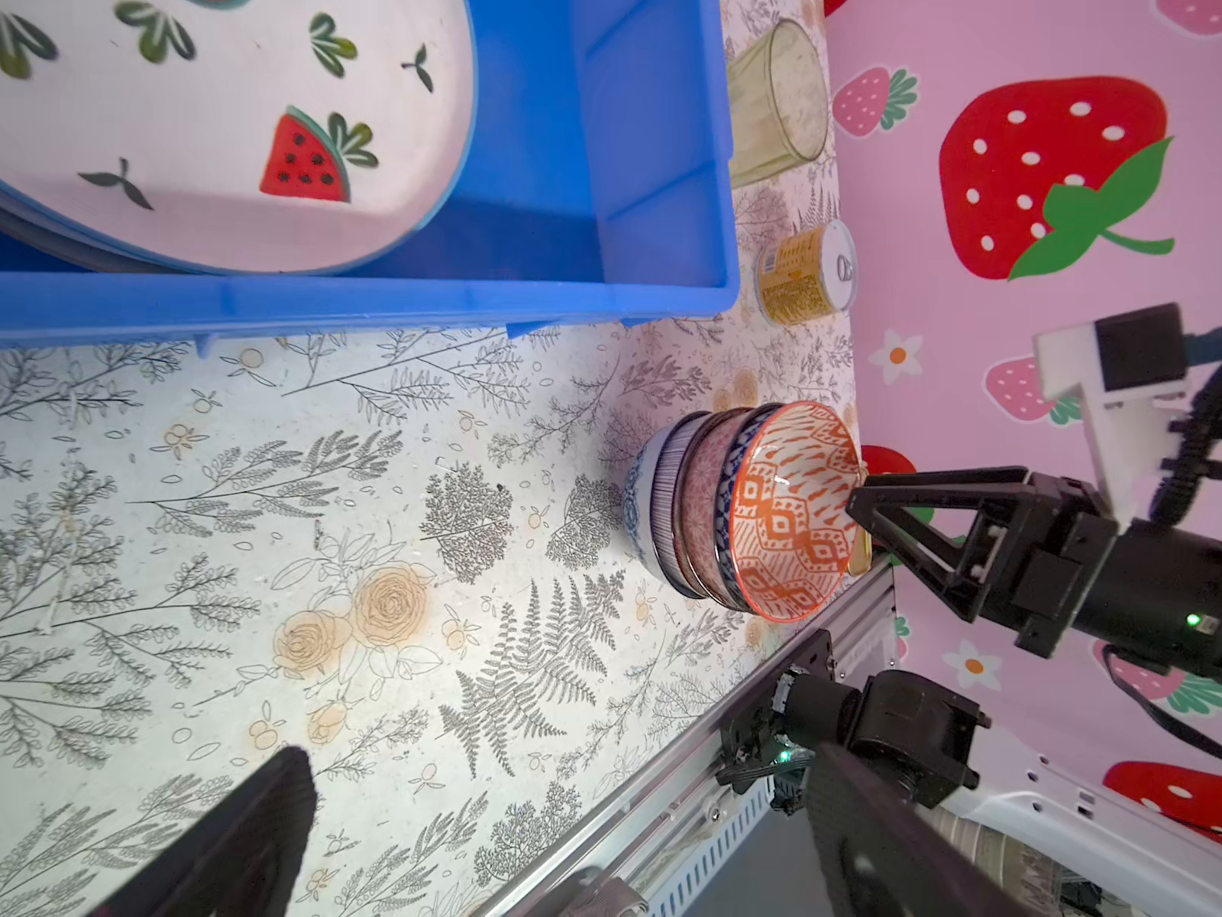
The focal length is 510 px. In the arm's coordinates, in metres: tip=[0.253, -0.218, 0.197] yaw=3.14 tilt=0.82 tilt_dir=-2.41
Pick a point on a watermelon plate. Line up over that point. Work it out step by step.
Watermelon plate: at (185, 127)
Where the gripper would land: (306, 613)
Offset right in the picture ~ -0.053 m
Offset up in the picture ~ 0.174 m
Picture right, in the arm's axes = (cos(yaw), sin(yaw)) = (cos(3.14), sin(3.14)) = (-1.000, 0.002)
Picture up, in the arm's axes = (-sin(yaw), cos(yaw)) = (-0.002, -1.000)
Move = offset right * picture right + offset up * picture up = -0.053 * (-1.000, 0.002) + 0.174 * (-0.002, -1.000) = (0.053, -0.174) m
New position = tip + move = (0.253, -0.218) + (0.053, -0.174) = (0.306, -0.392) m
Distance to move = sqrt(0.053**2 + (-0.174)**2) = 0.182 m
Lined up before the move (within 0.02 m)? 0.182 >= 0.02, so no
